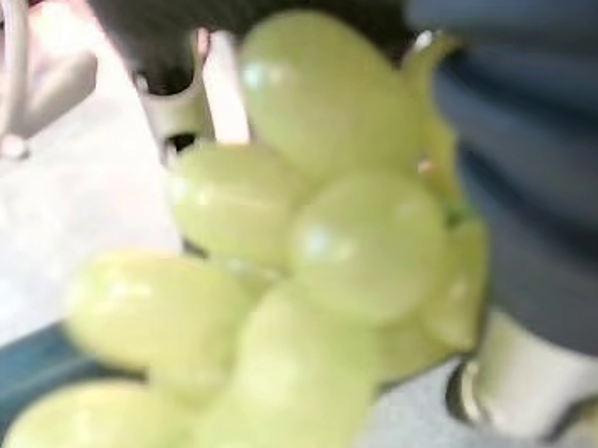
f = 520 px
| pixel 429,328 camera range (cm) | 10 |
| depth to pixel 370,259 (cm) | 8 |
| distance from camera to pixel 110,418 (cm) | 11 |
